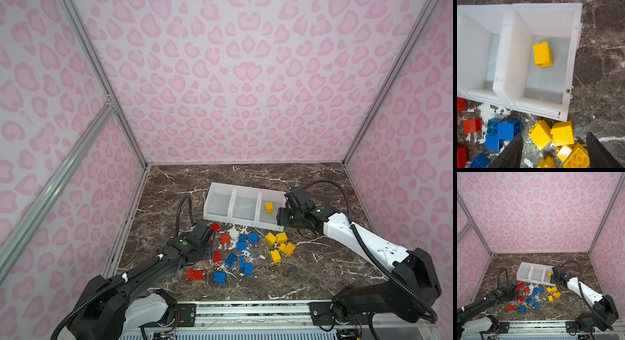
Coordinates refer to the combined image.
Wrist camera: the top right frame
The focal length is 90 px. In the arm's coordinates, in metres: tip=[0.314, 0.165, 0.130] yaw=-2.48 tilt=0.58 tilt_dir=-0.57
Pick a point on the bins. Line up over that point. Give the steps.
Bins: pixel (513, 48)
Going straight down, the gripper lands at: (562, 117)
Error right in the image: about -0.083 m
Error up in the image: about 0.117 m
Image right, in the arm's axes = (cos(yaw), sin(yaw)) = (cos(-2.48), sin(-2.48)) = (-0.789, -0.614)
Image up, in the arm's axes = (-sin(yaw), cos(yaw)) = (0.614, -0.789)
Move = error right * image right + error up * image up = -0.083 * (-0.789, -0.614) + 0.117 * (0.614, -0.789) = (0.137, -0.041) m
New position = tip + move = (0.314, 0.165) + (0.137, -0.041) = (0.451, 0.124) m
Distance to move = sqrt(0.137^2 + (-0.041)^2) = 0.143 m
Lined up already (within 0.02 m)? 0.143 >= 0.02, so no
